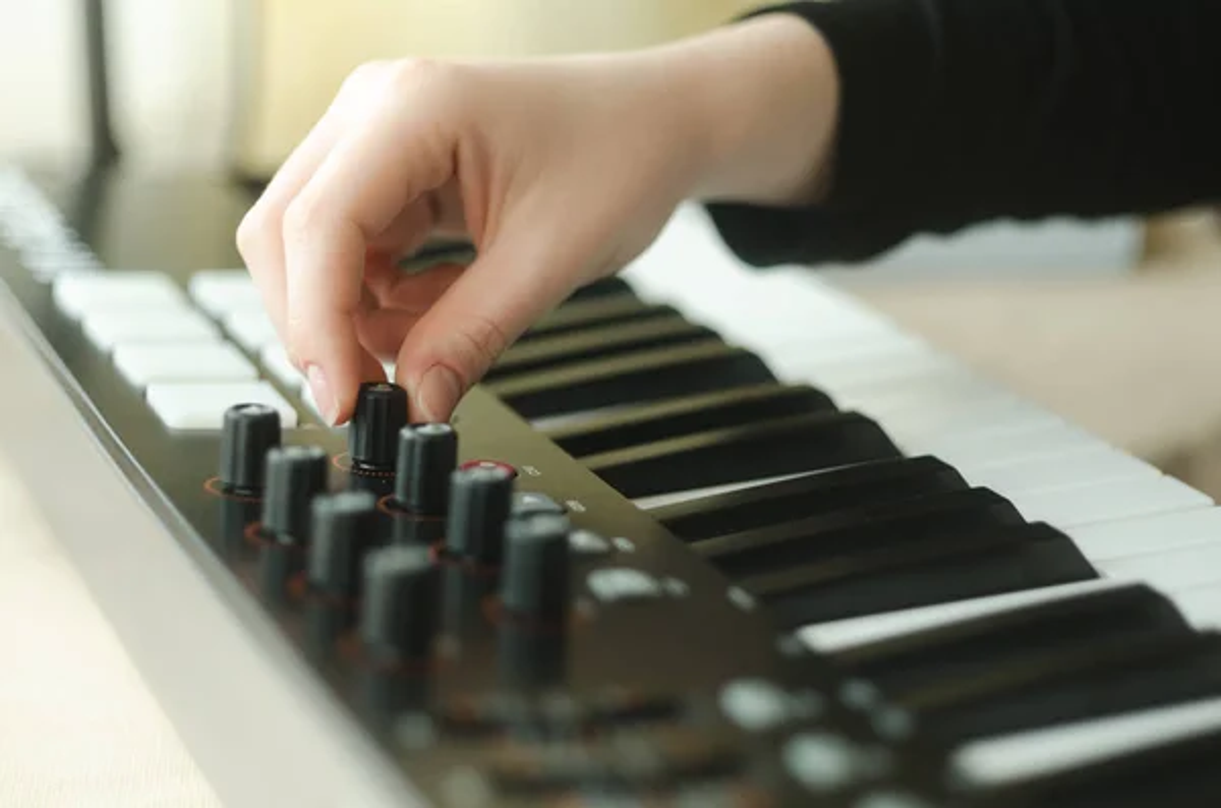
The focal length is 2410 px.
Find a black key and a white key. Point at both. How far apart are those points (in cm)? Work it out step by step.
Black key: pixel (922, 574), depth: about 60.1 cm
White key: pixel (933, 615), depth: about 58.3 cm
Difference in the image plane: about 0.9 cm
Depth difference = 60.1 - 58.3 = 1.8 cm
Total distance = sqrt(difference in the image plane^2 + depth difference^2) = sqrt(0.9^2 + 1.8^2) = 2.0 cm
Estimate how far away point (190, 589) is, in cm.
56.6
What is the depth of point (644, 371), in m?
0.762
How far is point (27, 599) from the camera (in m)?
0.701
